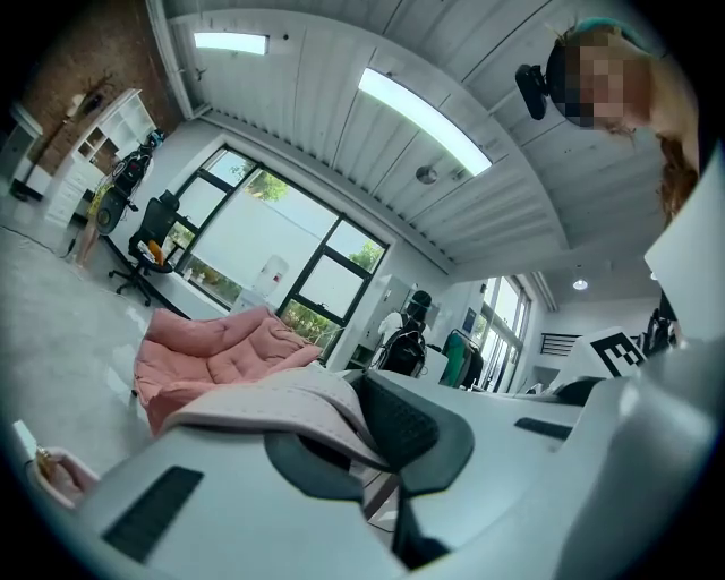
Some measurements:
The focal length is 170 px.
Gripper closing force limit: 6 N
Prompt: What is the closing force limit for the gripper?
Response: The gripper's closing force limit is 6 N.

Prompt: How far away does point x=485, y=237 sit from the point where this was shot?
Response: 2.08 meters.

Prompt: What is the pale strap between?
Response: The pale strap is between the dark jaws of the gripper.

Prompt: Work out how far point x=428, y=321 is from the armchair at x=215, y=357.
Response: 2.34 meters.

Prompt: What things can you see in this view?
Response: I can see a pink padded chair, a black office chair, large windows, ceiling lights, white shelves, a strap in the gripper and a few people.

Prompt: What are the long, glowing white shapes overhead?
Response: Ceiling lights

